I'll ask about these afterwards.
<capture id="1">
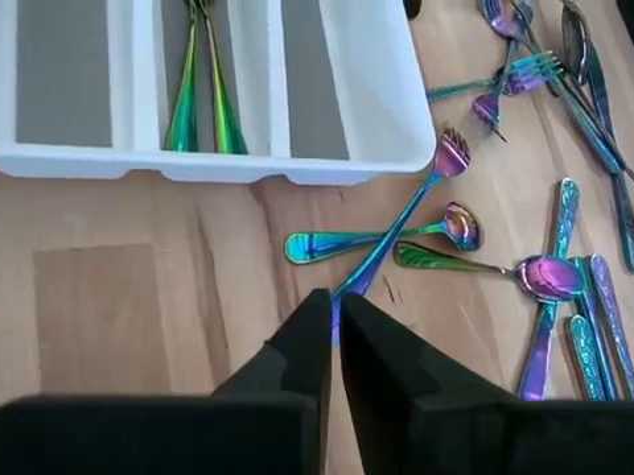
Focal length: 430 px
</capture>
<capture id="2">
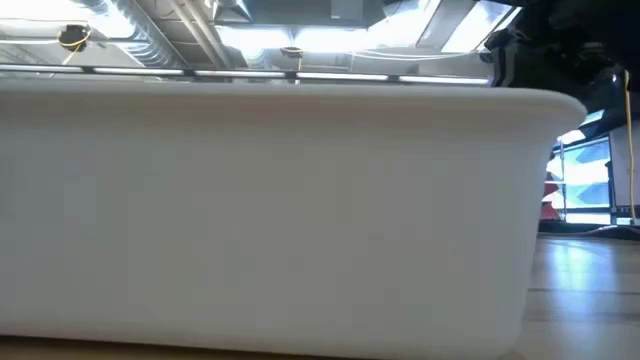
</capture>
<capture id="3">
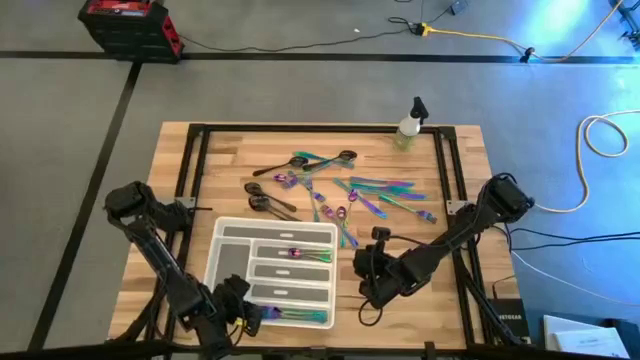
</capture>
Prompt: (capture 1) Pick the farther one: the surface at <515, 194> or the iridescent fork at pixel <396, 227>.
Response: The surface at <515, 194>.

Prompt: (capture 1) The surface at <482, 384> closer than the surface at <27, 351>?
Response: Yes.

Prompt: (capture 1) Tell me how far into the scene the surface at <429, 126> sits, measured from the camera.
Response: 7.8in.

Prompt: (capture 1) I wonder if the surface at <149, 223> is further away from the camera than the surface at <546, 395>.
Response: No.

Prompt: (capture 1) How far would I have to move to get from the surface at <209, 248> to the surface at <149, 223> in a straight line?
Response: 1.1in.

